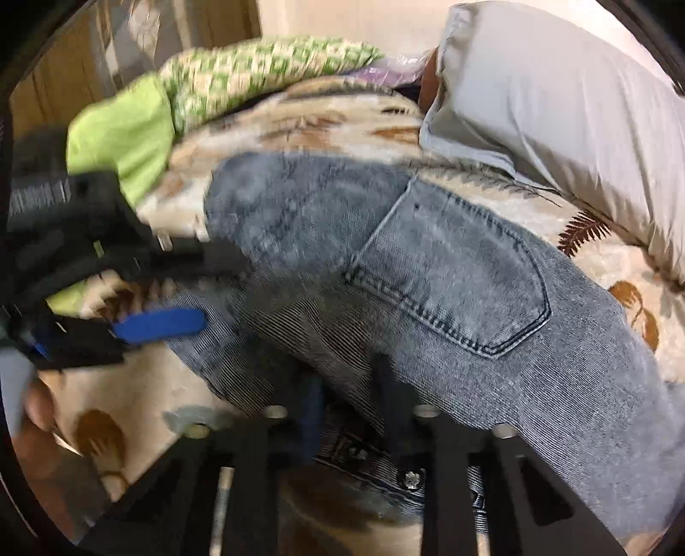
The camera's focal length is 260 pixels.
Input: How far is it from the surface at 242,90 over to the pants @ 450,278? Round it.
Output: 50 centimetres
Input: How far is the pants @ 450,278 from where the picture was taken? Round it.
Output: 14 centimetres
Input: How far back from the lens is the surface at 496,465? Round it.
Output: 5 centimetres
Input: depth of the surface at 242,90
Round it.
Output: 36 centimetres
Input: Please report the distance between the lens and the surface at 422,244. Round it.
Output: 15 centimetres
Input: The surface at 173,201 or the surface at 353,297, which one's closer?
Output: the surface at 353,297
Input: depth from camera for the surface at 446,122
Round it.
Output: 28 centimetres
